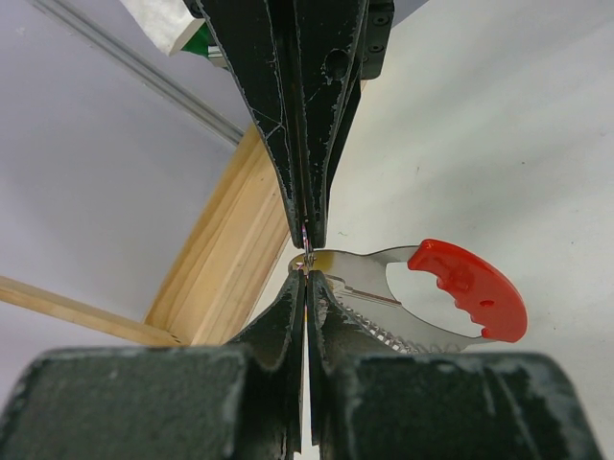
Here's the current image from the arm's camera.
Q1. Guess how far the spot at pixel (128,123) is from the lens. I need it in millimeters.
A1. The spot at pixel (128,123) sits 743mm from the camera.

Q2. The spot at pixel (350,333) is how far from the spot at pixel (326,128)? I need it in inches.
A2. The Euclidean distance from the spot at pixel (326,128) to the spot at pixel (350,333) measures 2.8in.

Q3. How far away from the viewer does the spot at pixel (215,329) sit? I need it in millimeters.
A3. The distance from the camera to the spot at pixel (215,329) is 469mm.

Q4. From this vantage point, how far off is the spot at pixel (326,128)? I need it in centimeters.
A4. The camera sees the spot at pixel (326,128) at a depth of 12.7cm.

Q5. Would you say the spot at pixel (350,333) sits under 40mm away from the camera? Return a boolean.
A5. false

